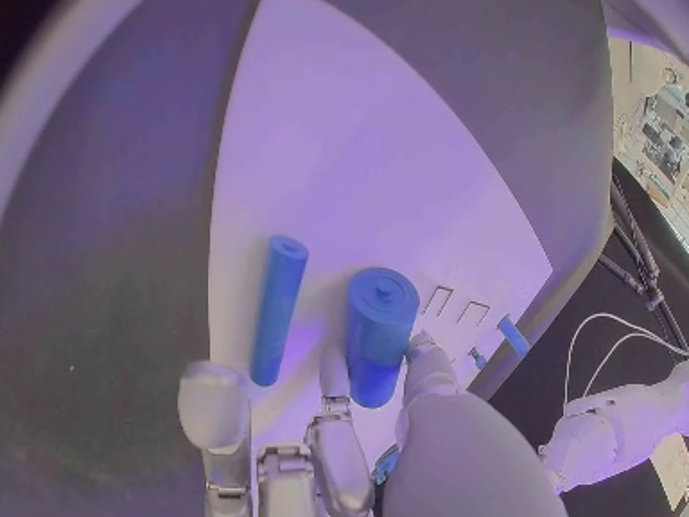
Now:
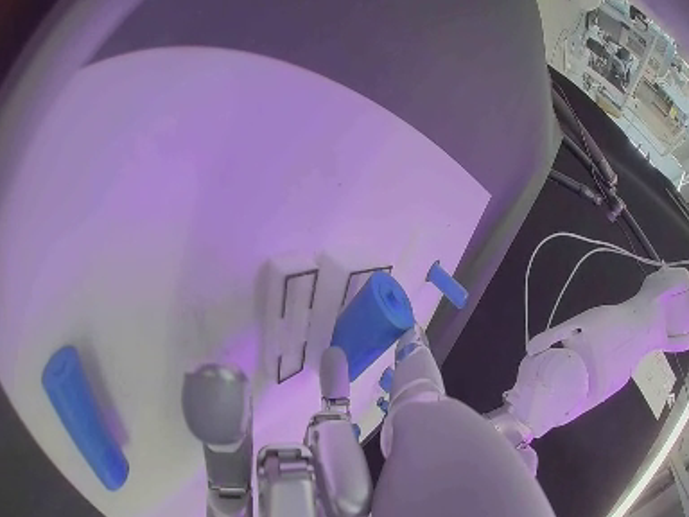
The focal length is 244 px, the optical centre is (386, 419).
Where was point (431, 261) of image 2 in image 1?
[504, 313]
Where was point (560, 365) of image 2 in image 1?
[593, 428]
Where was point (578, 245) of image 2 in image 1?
[618, 327]
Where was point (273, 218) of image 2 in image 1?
[439, 237]
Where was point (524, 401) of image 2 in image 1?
[558, 454]
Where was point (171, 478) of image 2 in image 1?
[285, 407]
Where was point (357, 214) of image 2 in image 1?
[477, 257]
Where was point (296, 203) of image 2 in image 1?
[453, 234]
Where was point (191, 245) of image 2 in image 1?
[397, 226]
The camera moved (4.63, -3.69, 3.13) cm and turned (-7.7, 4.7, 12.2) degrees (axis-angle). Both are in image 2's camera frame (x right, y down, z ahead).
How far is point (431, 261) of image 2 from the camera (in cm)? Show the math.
Match in image 1: (504, 313)
Lens distortion: too large to triangulate
Depth: about 22.3 cm
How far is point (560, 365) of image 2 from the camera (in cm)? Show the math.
Match in image 1: (593, 428)
Lens distortion: too large to triangulate
Depth: about 25.3 cm
